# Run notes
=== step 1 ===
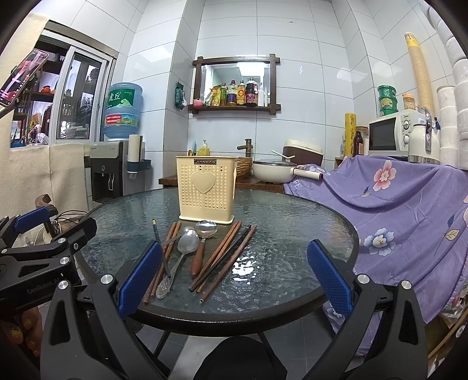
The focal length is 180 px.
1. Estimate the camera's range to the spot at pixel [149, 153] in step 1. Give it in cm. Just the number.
117.1
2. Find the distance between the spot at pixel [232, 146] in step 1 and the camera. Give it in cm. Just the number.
147.2
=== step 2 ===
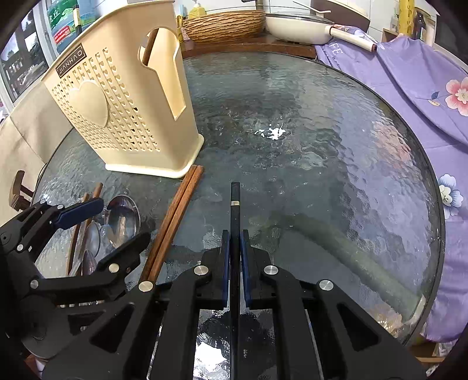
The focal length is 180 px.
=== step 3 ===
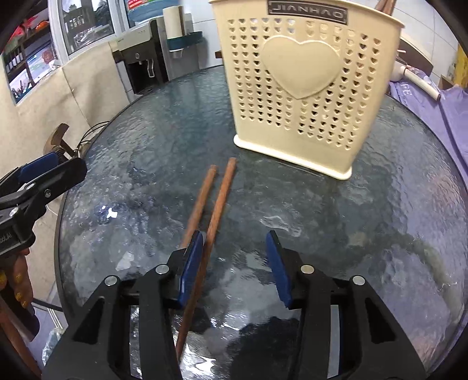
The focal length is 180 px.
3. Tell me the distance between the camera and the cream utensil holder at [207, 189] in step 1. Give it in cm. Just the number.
41.0
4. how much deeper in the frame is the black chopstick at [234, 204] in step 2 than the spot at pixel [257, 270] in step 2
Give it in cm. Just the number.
5.3
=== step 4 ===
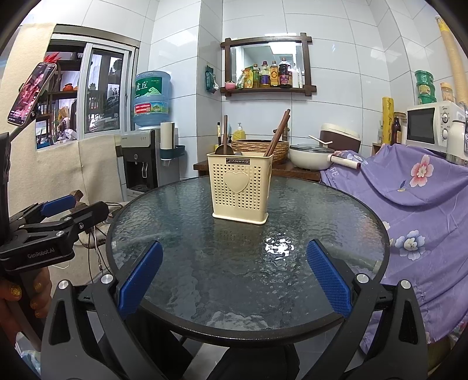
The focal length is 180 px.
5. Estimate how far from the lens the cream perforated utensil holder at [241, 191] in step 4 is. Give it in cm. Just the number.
39.9
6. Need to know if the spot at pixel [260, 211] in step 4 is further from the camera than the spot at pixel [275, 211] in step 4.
no
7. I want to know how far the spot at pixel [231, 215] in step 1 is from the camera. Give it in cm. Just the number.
43.4
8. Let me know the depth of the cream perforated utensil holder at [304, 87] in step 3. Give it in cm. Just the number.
11.1
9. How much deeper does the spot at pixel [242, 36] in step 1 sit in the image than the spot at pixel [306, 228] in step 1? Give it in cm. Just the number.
86.4
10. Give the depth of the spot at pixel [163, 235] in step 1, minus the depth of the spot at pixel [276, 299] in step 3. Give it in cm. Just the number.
23.9
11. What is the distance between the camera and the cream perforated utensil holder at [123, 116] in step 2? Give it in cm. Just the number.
11.5
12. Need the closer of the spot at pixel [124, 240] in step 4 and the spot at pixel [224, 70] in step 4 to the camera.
spot at pixel [124, 240] in step 4
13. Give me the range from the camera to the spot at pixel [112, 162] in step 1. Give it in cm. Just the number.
91.8
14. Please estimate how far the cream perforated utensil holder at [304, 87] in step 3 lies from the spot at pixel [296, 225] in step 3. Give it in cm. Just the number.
10.7
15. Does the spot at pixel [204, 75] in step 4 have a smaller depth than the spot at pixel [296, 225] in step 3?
no
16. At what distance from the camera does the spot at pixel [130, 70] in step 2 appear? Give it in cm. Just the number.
7.8
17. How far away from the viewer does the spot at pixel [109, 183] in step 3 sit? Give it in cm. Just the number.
18.8
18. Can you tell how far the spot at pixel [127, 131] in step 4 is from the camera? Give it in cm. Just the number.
115.9
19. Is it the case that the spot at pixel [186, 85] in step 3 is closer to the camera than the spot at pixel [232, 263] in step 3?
no
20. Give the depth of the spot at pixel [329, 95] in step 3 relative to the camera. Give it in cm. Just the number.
10.6
